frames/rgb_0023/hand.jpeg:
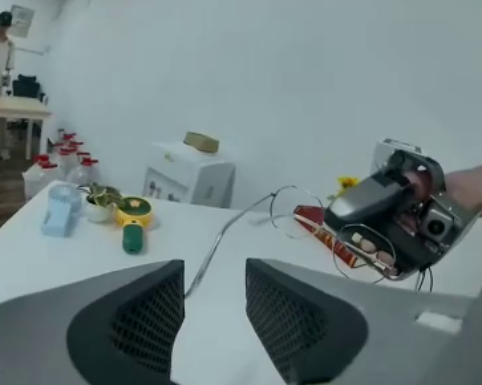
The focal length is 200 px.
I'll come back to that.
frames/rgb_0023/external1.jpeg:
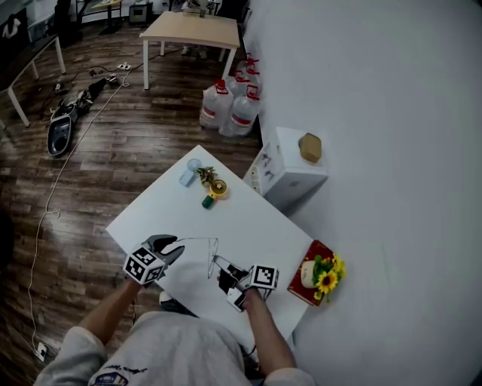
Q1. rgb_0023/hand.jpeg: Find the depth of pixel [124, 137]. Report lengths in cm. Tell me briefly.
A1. 142.5 centimetres or so.

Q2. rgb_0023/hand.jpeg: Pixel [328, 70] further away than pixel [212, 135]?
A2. No.

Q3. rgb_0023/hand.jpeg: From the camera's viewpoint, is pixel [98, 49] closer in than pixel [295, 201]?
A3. No.

